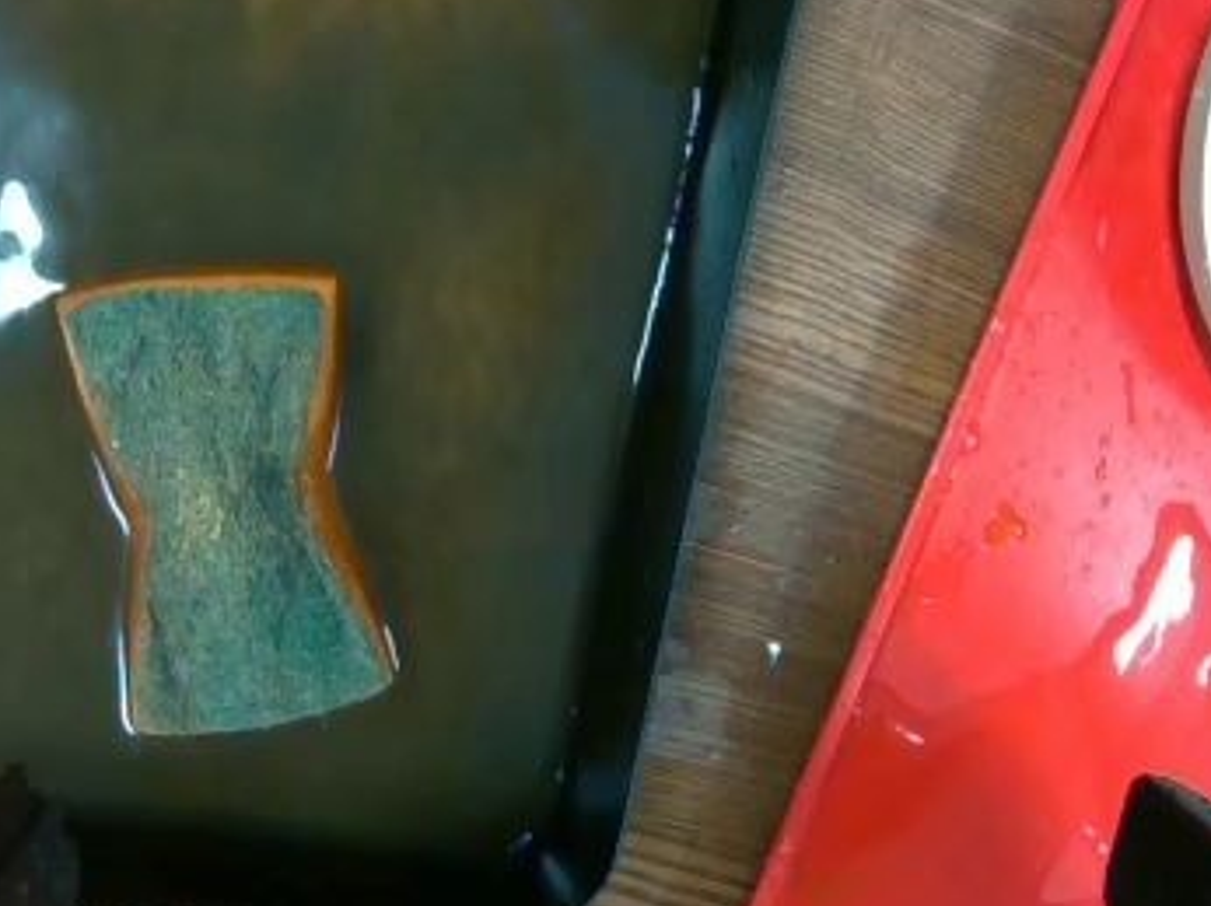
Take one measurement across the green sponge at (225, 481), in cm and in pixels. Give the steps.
Actual span ≈ 9.1 cm
Endpoints: (194, 278), (262, 724)
Span in the image = √((262 - 194)² + (724 - 278)²) = 451 px
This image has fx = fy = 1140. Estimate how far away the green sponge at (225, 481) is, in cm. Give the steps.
Distance from the camera = focal length × actual span / span in the image = 1140 × 9.1 / 451 = 23.0 cm
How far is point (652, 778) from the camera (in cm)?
28.6
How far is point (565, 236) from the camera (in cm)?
26.4
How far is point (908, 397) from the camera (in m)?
0.296
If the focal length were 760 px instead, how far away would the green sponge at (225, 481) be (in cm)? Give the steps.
Distance from the camera = focal length × actual span / span in the image = 760 × 9.1 / 451 = 15.3 cm
